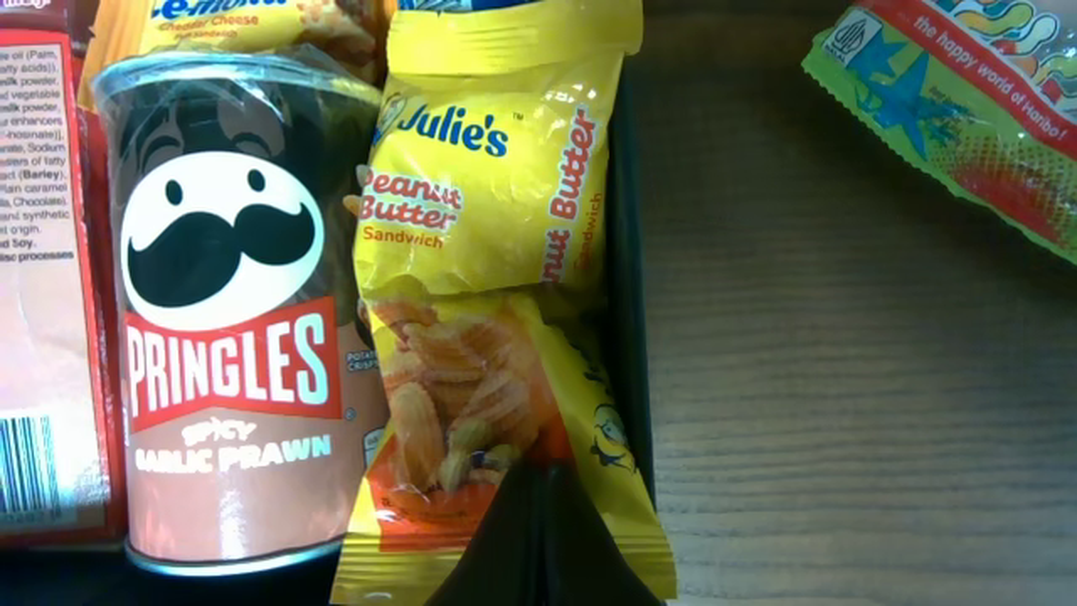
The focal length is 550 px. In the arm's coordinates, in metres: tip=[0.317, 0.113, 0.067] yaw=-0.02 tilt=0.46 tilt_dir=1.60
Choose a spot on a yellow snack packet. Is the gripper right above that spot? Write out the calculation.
Yellow snack packet: pixel (495, 381)
Going straight down, the gripper lands at: (539, 418)
Offset right in the image ≈ -0.006 m
Offset up in the image ≈ 0.021 m
Image right, in the arm's axes = (cos(yaw), sin(yaw)) = (cos(-0.02), sin(-0.02)) = (1.000, -0.020)
Image up, in the arm's axes = (-sin(yaw), cos(yaw)) = (0.020, 1.000)
Move = offset right · image right + offset up · image up = -0.006 · (1.000, -0.020) + 0.021 · (0.020, 1.000) = (-0.006, 0.021) m
New position = tip + move = (0.317, 0.113) + (-0.006, 0.021) = (0.311, 0.134) m
Distance to move = √((-0.006)² + 0.021²) = 0.022 m
Lined up (within 0.02 m)? 0.022 ≥ 0.02, so no
